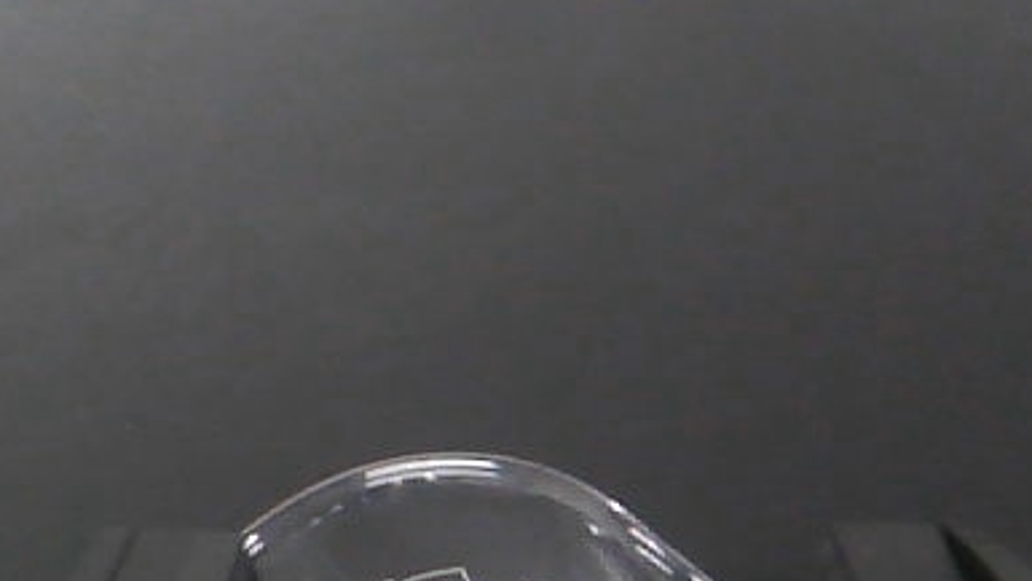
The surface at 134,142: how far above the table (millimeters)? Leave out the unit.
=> 0
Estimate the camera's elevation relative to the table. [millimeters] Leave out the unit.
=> 224
